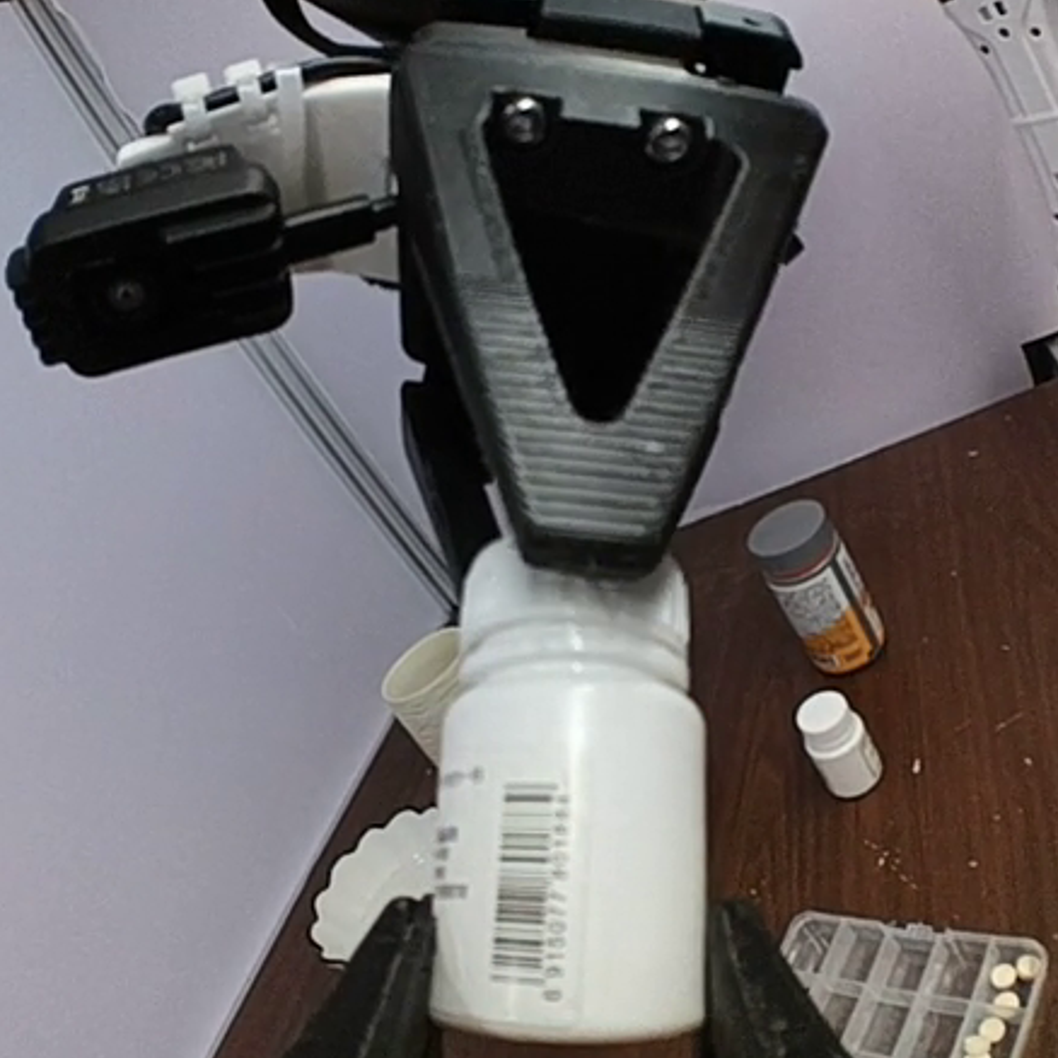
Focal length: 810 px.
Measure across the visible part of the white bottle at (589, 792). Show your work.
Physical span ≈ 3.0 cm
Edges: (440, 792), (704, 792)
Span in pixels = 704 - 440 = 264 px
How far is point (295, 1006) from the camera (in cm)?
51.6
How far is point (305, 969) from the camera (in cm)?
54.7
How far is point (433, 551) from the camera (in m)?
0.979
